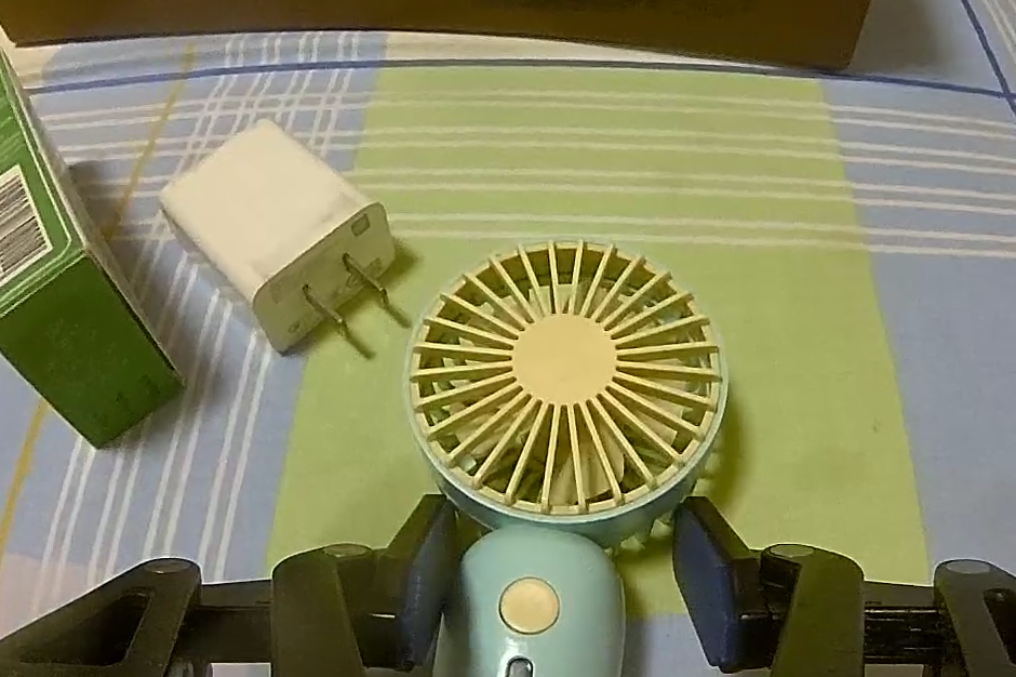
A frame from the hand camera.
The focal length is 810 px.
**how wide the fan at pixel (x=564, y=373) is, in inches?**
Just about 2.2in.

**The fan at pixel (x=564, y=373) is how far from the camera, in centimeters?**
I'd estimate 13.8cm.

